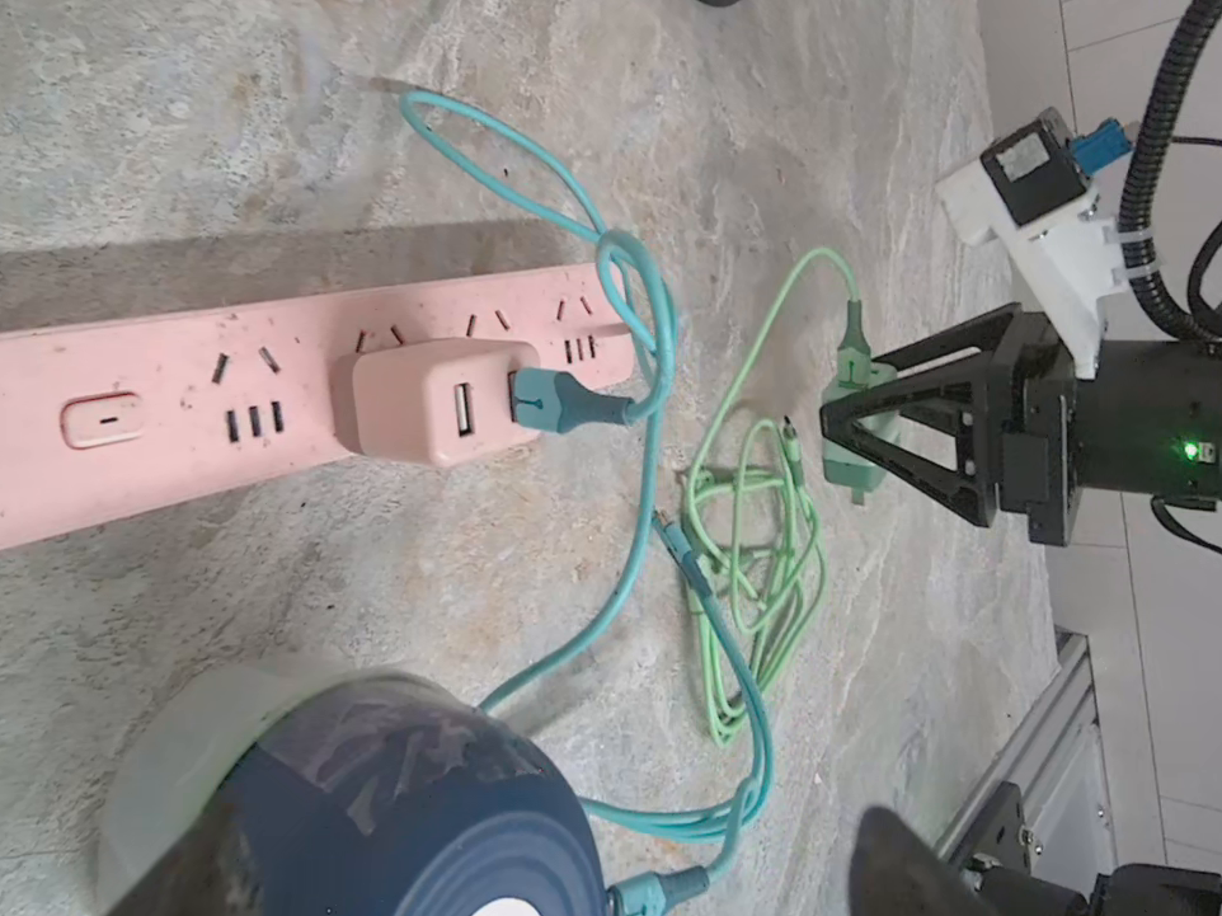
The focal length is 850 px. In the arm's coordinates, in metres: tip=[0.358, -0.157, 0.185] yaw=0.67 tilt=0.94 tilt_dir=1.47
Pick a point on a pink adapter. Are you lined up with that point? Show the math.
Pink adapter: pixel (441, 405)
Spot straight below the gripper: (91, 647)
Offset right in the image ≈ 0.052 m
Offset up in the image ≈ 0.054 m
Image right, in the arm's axes = (cos(yaw), sin(yaw)) = (cos(0.67), sin(0.67)) = (0.784, 0.621)
Image up, in the arm's axes = (-sin(yaw), cos(yaw)) = (-0.621, 0.784)
Move = offset right × image right + offset up × image up = 0.052 × (0.784, 0.621) + 0.054 × (-0.621, 0.784) = (0.007, 0.075) m
New position = tip + move = (0.358, -0.157) + (0.007, 0.075) = (0.365, -0.082) m
Distance to move = √(0.007² + 0.075²) = 0.075 m
Lined up (within 0.02 m)? 0.075 ≥ 0.02, so no
